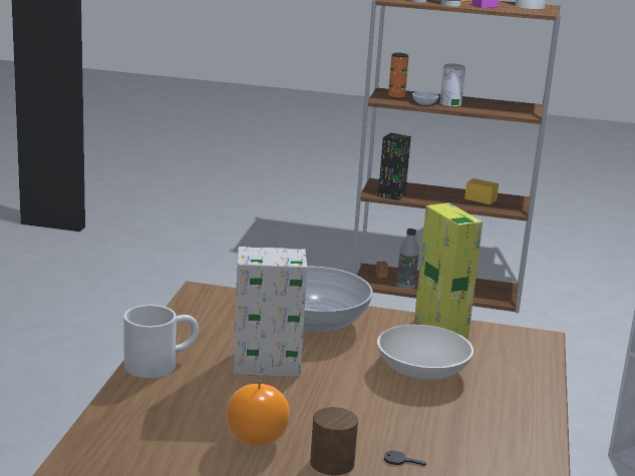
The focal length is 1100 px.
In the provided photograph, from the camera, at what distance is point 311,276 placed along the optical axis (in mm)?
1711

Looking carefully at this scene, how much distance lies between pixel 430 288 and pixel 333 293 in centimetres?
16.0

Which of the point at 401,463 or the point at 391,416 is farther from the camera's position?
the point at 391,416

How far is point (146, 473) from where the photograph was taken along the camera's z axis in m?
1.250

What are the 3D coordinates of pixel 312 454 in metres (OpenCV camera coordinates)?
(-0.006, 0.252, 1.280)

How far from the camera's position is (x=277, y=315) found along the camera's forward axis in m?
1.453

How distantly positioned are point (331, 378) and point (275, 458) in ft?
0.713

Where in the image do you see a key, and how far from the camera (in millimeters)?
[399,458], 1308 millimeters

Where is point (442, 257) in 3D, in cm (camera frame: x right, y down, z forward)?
(18.1, 2.8, 159.3)

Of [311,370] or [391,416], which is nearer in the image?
[391,416]

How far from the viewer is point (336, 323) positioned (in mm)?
1578

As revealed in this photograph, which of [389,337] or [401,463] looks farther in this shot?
[389,337]

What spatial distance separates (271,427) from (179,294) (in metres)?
0.479

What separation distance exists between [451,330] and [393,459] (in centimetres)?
34.8

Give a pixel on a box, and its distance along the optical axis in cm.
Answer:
(270, 311), 145.1 cm

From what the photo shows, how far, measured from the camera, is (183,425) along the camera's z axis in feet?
4.438

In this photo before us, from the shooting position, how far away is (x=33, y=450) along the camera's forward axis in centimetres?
256.8

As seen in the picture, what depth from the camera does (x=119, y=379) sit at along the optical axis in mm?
1451

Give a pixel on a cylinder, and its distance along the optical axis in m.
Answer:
(333, 441), 1.255 m

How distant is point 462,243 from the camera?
61.53 inches
